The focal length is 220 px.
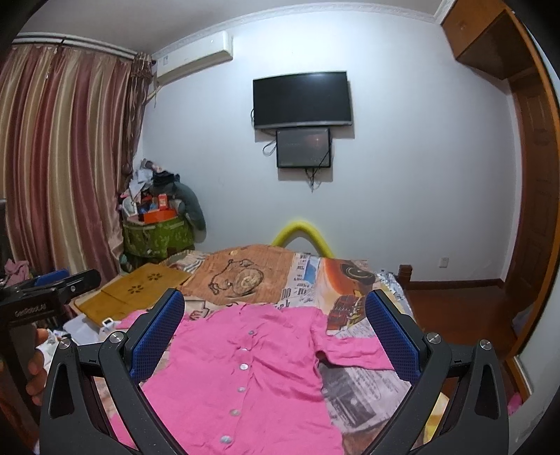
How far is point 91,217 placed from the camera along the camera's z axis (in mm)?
1328

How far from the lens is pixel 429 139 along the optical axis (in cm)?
119.9

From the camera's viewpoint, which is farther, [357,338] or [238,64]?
[238,64]

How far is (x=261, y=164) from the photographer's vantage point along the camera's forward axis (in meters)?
1.632

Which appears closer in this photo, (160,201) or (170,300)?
(170,300)

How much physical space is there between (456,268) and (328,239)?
4.045 feet

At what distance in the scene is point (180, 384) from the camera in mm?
287

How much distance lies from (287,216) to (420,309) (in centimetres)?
129.8

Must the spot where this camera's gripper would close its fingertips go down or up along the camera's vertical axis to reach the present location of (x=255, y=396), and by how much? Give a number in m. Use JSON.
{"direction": "down", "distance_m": 0.242}

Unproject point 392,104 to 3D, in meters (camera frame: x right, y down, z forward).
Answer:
(0.880, -0.944, 1.219)

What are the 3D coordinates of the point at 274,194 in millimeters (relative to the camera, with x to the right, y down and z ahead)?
(4, -295, 1669)

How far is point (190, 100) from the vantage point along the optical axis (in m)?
1.645

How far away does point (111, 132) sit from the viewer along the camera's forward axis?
1473 millimetres

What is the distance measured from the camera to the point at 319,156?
1.425m

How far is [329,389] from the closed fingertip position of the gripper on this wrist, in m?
0.324

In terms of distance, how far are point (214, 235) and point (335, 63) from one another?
5.909 feet

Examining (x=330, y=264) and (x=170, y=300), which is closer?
(x=170, y=300)

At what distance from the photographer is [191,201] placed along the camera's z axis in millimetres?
1737

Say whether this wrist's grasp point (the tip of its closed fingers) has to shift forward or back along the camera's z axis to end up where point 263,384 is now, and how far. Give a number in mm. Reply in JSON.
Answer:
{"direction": "forward", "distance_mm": 190}

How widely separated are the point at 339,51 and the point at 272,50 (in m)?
0.554

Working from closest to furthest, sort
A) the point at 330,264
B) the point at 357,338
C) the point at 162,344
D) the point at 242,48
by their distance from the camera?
the point at 162,344 < the point at 357,338 < the point at 330,264 < the point at 242,48

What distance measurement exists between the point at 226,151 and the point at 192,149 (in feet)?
1.183

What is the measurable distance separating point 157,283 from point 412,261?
1.769 meters

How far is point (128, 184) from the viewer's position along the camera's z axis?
5.773 ft

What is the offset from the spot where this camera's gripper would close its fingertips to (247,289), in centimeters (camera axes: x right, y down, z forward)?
(-9.6, 17.4, 64.4)

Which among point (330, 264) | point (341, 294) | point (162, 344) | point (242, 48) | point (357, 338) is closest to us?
point (162, 344)

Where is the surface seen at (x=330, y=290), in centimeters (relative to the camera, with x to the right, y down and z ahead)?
(20.0, 20.5, 72.5)
